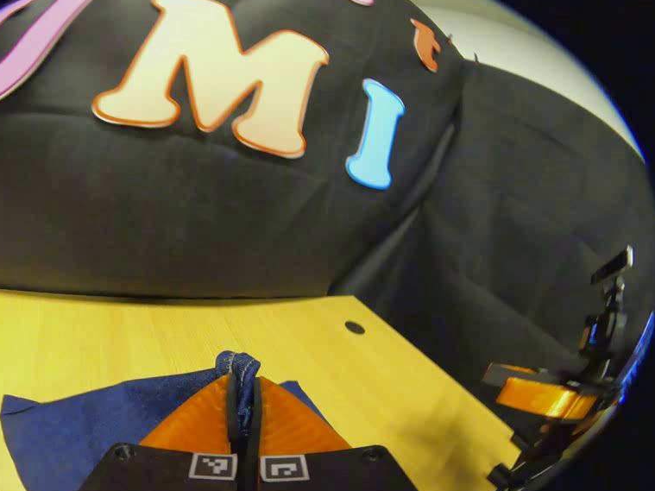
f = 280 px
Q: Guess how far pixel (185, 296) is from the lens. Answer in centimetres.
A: 44
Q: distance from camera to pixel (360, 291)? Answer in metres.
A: 0.83
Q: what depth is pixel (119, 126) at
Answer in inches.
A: 10
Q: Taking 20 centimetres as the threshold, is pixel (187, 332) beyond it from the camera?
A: Yep.
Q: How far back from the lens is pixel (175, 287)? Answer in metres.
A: 0.41
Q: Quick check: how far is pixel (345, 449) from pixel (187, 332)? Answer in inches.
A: 16
